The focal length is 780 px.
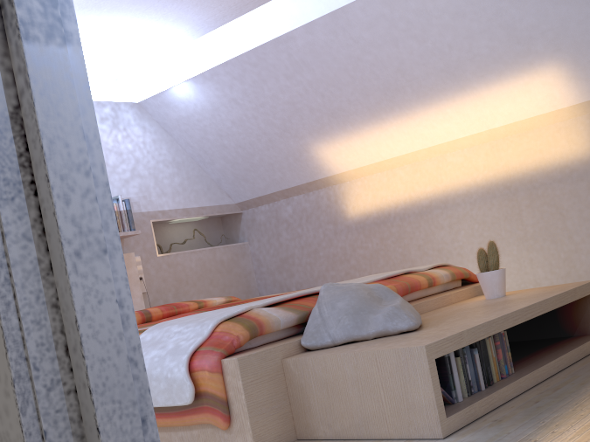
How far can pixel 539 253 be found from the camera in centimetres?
518

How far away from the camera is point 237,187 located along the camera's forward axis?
684 cm

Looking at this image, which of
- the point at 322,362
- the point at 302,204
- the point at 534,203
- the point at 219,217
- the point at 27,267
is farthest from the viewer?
the point at 219,217

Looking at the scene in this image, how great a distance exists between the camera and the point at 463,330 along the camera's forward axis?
8.57ft

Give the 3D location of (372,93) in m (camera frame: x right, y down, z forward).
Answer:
(0.55, -0.89, 5.44)

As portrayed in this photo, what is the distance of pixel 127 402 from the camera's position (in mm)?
1115

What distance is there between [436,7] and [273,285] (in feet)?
10.0

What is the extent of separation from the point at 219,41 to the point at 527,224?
99.1 inches

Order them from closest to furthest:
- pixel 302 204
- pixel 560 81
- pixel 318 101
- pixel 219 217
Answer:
pixel 560 81
pixel 318 101
pixel 302 204
pixel 219 217

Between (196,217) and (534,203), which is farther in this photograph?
(196,217)

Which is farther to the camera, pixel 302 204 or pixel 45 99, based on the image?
pixel 302 204

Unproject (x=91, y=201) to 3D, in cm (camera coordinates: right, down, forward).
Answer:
(-29, -3, 114)

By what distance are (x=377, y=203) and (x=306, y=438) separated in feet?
11.3

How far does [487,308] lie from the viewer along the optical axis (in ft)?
10.5

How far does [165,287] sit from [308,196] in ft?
4.57

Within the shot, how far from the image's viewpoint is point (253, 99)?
5934 millimetres

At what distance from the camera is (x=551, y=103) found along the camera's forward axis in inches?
194

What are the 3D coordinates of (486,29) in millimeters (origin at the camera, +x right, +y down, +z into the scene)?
(1165, -1166, 4716)

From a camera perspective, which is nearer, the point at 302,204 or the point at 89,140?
the point at 89,140

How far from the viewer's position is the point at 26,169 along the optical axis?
43.9 inches

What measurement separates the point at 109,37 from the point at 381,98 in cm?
188

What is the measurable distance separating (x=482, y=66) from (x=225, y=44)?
6.02ft

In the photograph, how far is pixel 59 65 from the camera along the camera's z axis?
115 cm
